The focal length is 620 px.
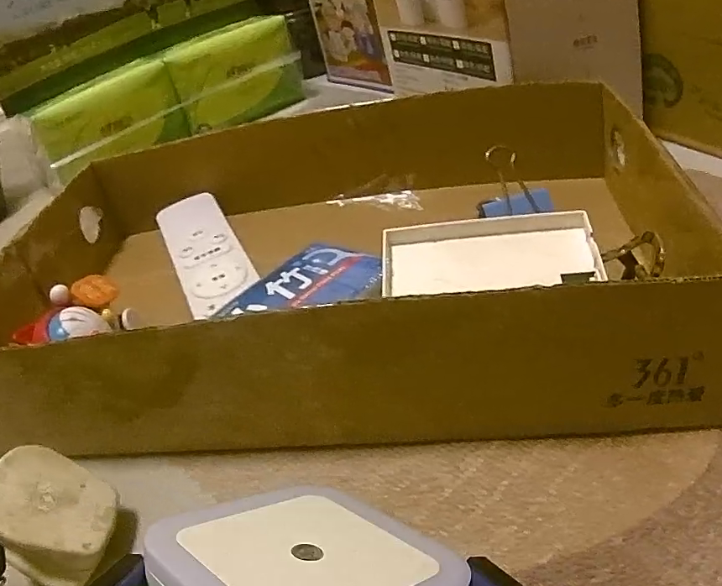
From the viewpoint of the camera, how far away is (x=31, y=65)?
507mm

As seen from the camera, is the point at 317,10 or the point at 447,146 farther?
the point at 317,10

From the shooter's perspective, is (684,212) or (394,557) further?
(684,212)

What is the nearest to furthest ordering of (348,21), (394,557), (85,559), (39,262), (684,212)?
(394,557) → (85,559) → (684,212) → (39,262) → (348,21)

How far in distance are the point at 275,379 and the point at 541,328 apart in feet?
0.287

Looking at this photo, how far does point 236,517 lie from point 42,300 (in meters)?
0.250

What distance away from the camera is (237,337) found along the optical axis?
0.649 ft

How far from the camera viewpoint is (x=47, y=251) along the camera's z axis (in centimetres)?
33.6

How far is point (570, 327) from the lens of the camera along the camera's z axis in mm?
185

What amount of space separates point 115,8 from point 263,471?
1.653 ft

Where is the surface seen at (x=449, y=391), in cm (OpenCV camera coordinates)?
(2.9, 3.2, 20.4)

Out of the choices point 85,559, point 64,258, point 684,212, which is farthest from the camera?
point 64,258

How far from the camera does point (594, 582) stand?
165 mm

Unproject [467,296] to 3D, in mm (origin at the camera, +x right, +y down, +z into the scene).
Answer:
(31, 1, 181)

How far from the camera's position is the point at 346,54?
617 millimetres

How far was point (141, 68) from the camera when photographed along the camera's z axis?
52.0cm

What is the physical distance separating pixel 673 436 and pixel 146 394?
7.61 inches

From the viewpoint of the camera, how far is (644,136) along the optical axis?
0.269 metres

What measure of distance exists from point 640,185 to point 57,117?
0.449m

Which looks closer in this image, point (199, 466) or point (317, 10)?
point (199, 466)

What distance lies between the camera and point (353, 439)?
0.222 m

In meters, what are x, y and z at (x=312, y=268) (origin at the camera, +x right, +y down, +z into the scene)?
(-0.021, -0.011, 0.273)

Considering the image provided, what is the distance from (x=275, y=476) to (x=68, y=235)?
229 mm
